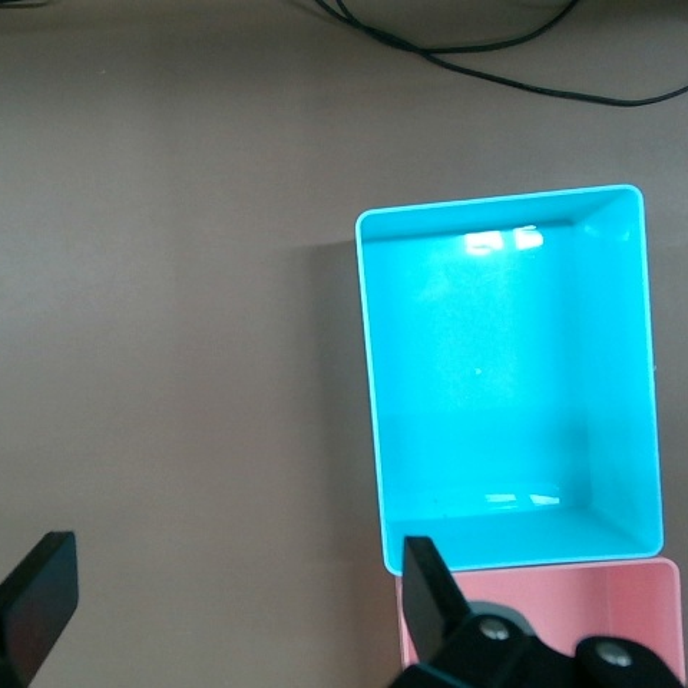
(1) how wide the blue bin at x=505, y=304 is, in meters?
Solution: around 0.245 m
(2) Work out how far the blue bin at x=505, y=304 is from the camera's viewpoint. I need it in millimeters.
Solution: around 560 mm
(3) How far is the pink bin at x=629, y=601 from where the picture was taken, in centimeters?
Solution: around 54.2 cm
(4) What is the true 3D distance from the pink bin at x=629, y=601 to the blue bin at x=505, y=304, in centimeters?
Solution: around 31.7 cm
